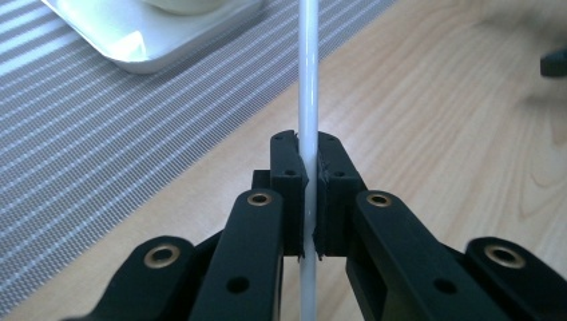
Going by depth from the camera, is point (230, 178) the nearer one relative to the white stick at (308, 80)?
no

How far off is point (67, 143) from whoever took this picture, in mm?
It's about 180 millimetres away.

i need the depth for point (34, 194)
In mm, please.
Roughly 163 millimetres from the viewpoint.

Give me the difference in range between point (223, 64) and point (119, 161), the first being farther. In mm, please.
44 millimetres, approximately.

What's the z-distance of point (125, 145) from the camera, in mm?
The depth is 182 millimetres.

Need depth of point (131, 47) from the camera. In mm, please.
221 millimetres.

